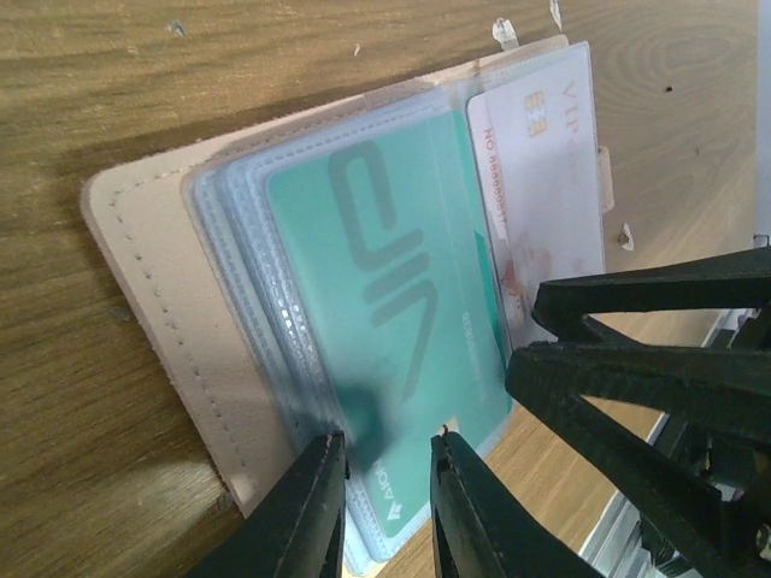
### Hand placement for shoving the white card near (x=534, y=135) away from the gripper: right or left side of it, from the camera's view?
left

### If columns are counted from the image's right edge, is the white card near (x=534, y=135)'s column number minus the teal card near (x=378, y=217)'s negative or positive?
negative

